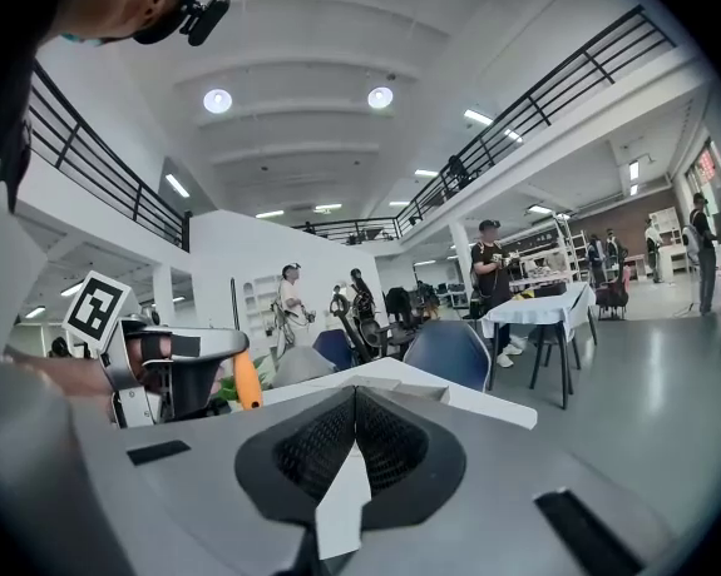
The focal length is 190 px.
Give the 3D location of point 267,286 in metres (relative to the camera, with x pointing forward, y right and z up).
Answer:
(3.275, -1.704, 0.046)

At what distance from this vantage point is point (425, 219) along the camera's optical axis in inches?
171.31

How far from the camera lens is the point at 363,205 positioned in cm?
702.0

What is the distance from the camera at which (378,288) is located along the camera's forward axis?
385.9 centimetres

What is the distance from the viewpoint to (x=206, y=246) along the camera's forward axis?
309.0 centimetres

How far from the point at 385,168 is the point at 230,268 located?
17.263 feet

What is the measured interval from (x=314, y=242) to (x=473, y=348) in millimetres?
3389

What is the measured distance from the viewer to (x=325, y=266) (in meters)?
3.617

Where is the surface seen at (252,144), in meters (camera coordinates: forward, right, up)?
(3.808, -2.717, 3.689)

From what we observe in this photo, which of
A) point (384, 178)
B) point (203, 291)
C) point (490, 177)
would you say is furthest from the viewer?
point (384, 178)

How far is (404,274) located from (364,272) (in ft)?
7.592

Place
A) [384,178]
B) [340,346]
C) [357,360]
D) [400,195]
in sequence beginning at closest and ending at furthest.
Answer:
[357,360] → [340,346] → [384,178] → [400,195]

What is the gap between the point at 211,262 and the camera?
307.2 centimetres

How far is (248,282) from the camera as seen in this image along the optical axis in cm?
319.5

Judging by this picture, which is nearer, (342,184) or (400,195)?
(342,184)

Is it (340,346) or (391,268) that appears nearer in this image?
(340,346)

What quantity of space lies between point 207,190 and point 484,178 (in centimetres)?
648.1

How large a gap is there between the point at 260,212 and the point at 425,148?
577.6cm

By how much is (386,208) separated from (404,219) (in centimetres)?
181.2

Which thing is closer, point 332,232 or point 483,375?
point 483,375

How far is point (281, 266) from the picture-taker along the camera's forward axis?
3.390m

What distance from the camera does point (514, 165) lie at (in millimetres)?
2117

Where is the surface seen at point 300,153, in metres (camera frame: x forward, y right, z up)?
(4.486, -1.632, 3.711)
